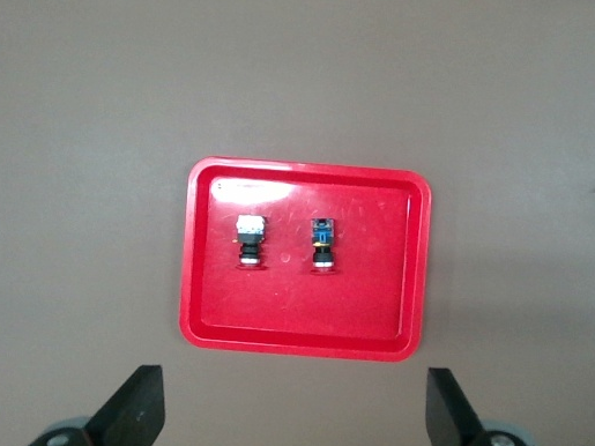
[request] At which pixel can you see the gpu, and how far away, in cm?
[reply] Not visible
